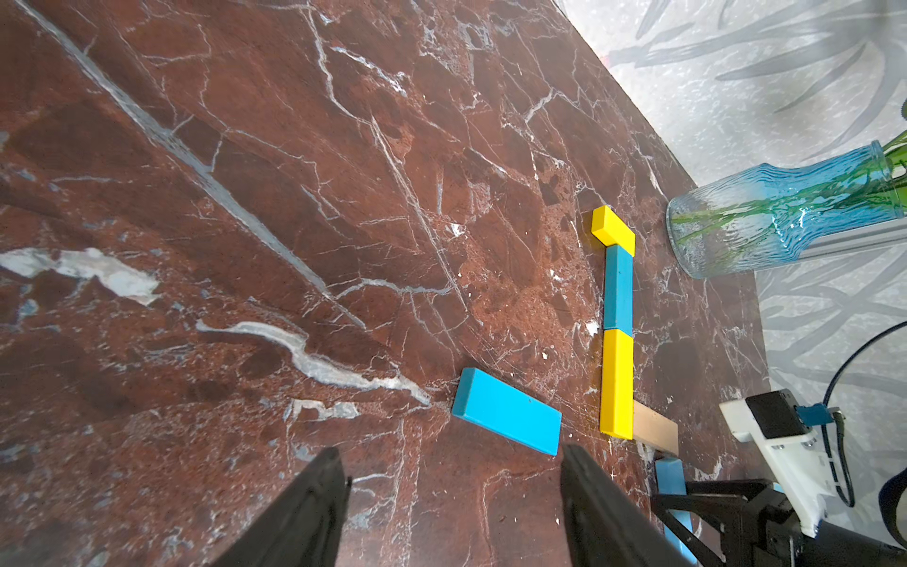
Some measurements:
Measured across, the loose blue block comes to 30 millimeters.
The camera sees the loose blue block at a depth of 209 millimeters.
